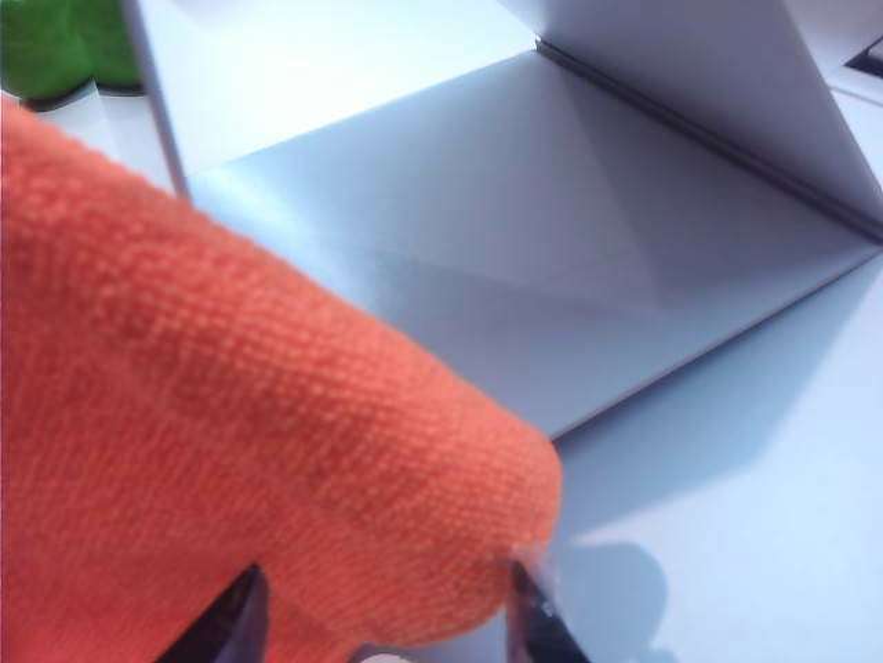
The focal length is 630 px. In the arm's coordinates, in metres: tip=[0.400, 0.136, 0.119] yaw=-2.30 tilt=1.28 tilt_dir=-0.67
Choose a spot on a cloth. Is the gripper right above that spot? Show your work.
Cloth: pixel (210, 417)
Going straight down, the gripper lands at: (410, 602)
Error right in the image ≈ -0.021 m
Error up in the image ≈ 0.015 m
Image right, in the arm's axes = (cos(yaw), sin(yaw)) = (cos(-2.30), sin(-2.30)) = (-0.666, -0.746)
Image up, in the arm's axes = (-sin(yaw), cos(yaw)) = (0.746, -0.666)
Move = error right × image right + error up × image up = -0.021 × (-0.666, -0.746) + 0.015 × (0.746, -0.666) = (0.025, 0.006) m
Goal = tip + move = (0.400, 0.136) + (0.025, 0.006) = (0.425, 0.142) m
Length of the move = √(0.025² + 0.006²) = 0.026 m
Lined up (within 0.02 m)? 0.026 ≥ 0.02, so no
